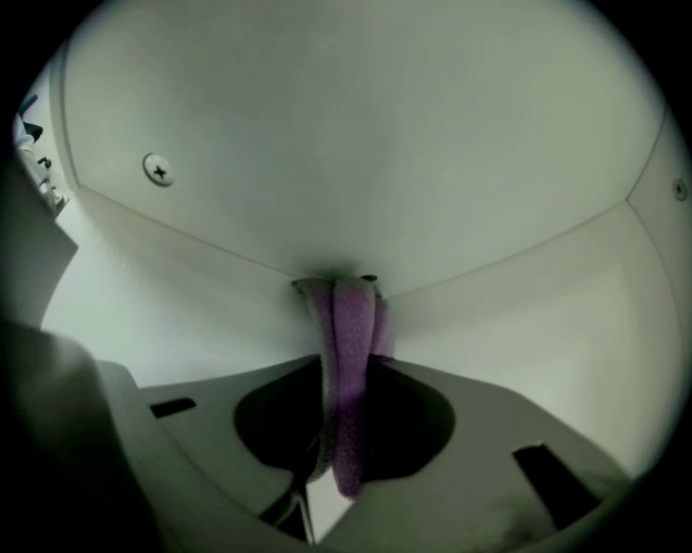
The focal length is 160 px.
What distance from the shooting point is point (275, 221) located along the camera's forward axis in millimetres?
71

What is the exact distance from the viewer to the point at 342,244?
91 mm

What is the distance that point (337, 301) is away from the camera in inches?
3.85

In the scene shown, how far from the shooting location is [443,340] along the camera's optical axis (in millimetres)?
127

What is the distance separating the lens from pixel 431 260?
0.111 metres

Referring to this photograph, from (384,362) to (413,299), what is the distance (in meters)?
0.086

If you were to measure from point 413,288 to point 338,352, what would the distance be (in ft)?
0.334

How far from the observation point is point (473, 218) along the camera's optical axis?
0.074m

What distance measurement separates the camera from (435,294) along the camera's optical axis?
0.143 metres

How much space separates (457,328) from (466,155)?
5.10 inches

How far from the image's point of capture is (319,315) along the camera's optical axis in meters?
0.095

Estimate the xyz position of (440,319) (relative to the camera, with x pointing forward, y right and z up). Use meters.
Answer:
(0.134, 0.085, -0.039)

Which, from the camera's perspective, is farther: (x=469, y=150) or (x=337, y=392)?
(x=337, y=392)

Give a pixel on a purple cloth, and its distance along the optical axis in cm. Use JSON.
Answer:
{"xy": [348, 356], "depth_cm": 8.7}

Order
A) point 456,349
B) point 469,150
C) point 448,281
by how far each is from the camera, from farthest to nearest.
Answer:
point 448,281
point 456,349
point 469,150

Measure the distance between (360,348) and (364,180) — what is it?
85 millimetres

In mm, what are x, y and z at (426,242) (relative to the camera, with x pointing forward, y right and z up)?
(92, 49, 20)

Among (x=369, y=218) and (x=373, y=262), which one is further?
(x=373, y=262)
